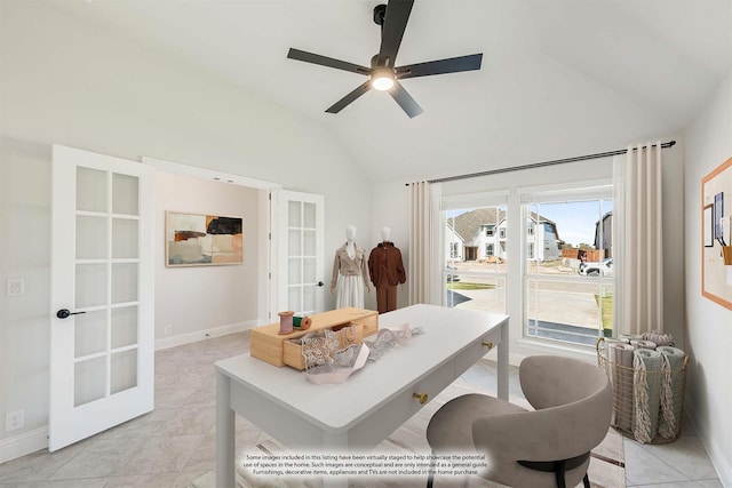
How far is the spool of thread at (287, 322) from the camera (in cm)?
123.2
